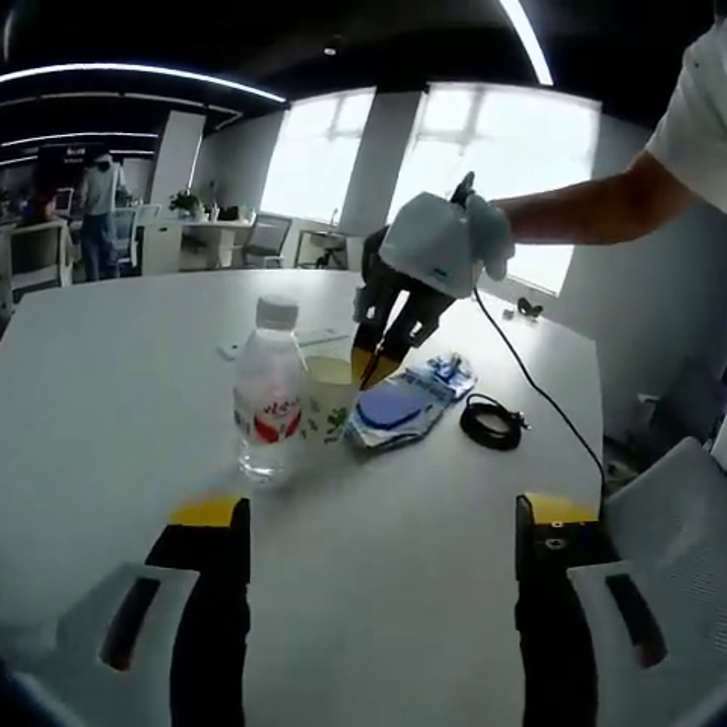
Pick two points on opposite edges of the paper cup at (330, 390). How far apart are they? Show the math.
True span ≈ 8.8 cm
Edges: (324, 445), (334, 358)
Span in the image = sqrt((334 - 324)^2 + (445 - 358)^2) = 88 px
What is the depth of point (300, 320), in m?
0.71
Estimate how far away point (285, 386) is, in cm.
24.0
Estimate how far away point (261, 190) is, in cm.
403.0
